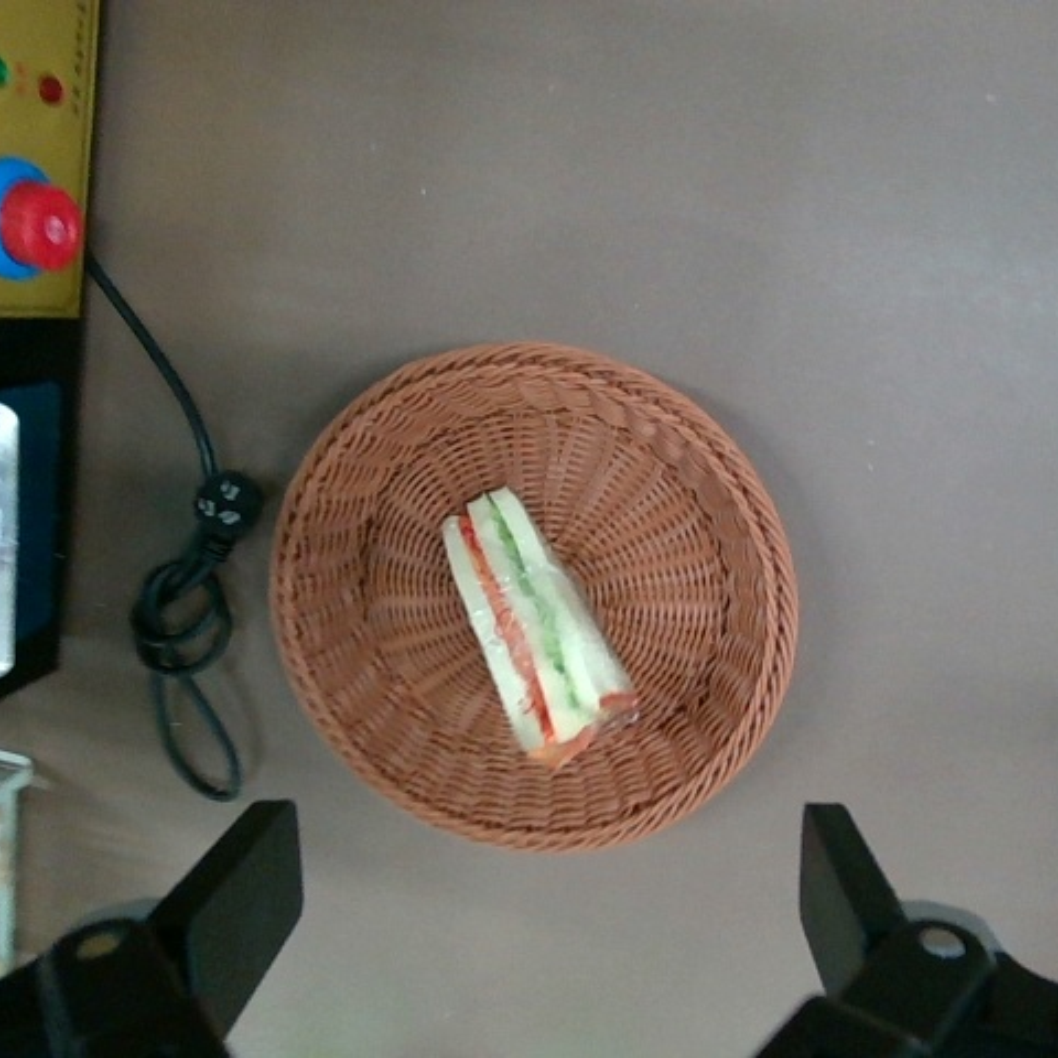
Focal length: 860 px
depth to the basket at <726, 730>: 48.2cm.
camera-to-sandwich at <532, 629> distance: 42.8cm.
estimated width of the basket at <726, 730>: 29.2cm.
